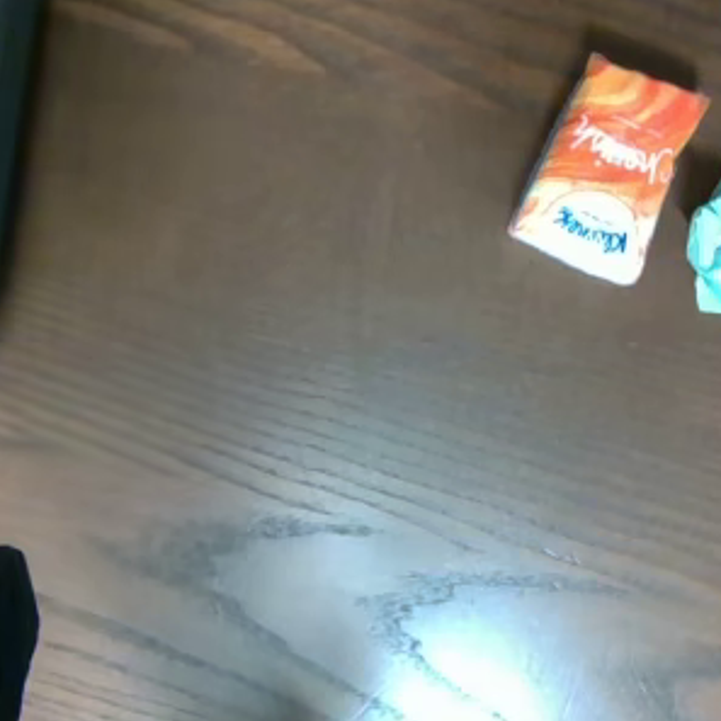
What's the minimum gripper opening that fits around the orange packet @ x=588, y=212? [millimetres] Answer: about 47 millimetres
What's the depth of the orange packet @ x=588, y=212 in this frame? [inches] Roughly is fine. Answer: about 11 inches
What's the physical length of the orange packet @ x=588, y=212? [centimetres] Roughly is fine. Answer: about 7 centimetres
